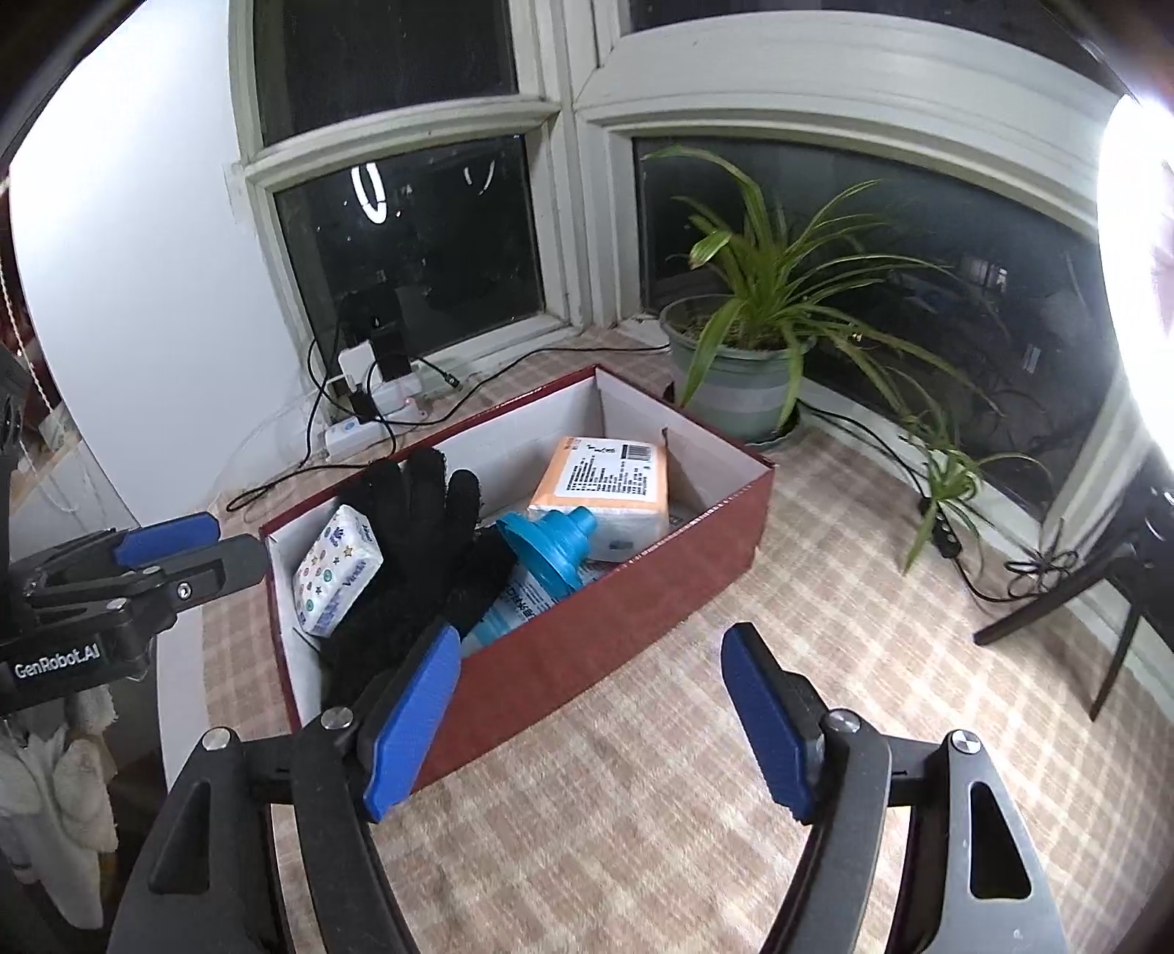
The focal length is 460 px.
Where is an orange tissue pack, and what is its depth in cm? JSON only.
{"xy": [610, 478], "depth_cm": 29.3}
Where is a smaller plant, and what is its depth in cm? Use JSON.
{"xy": [947, 470], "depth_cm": 29.1}
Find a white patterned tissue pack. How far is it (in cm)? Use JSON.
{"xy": [336, 569], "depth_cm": 23.5}
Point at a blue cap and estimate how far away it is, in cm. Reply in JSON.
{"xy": [555, 547], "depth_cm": 23.5}
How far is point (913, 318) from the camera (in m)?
0.353
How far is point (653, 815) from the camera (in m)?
0.211
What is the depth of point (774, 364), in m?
0.363
